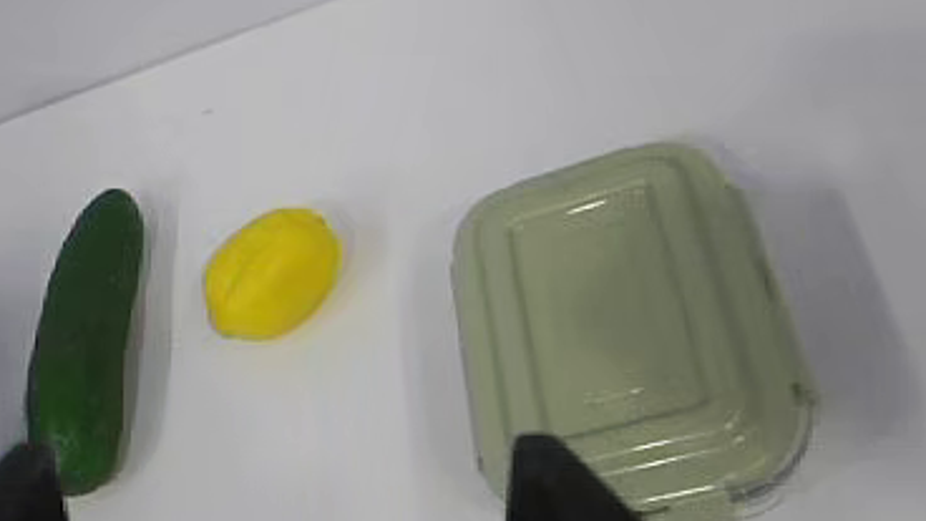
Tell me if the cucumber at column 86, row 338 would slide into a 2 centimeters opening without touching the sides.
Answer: no
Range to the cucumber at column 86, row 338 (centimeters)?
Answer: I'd estimate 55 centimeters.
